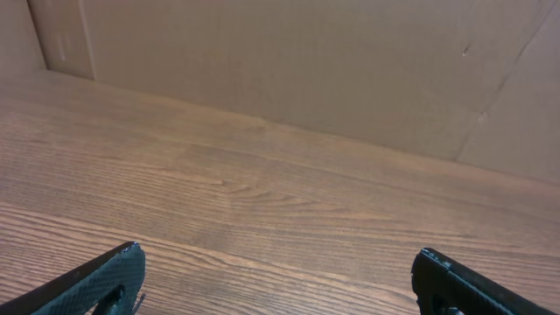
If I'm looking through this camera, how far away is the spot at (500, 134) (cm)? Approximately 58 centimetres
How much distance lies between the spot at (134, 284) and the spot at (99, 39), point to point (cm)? Approximately 63 centimetres
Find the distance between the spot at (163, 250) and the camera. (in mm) Approximately 278 millimetres
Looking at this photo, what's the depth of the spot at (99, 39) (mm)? Approximately 558 millimetres
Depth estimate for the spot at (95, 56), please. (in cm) Approximately 58 centimetres
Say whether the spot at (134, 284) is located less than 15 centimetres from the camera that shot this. Yes
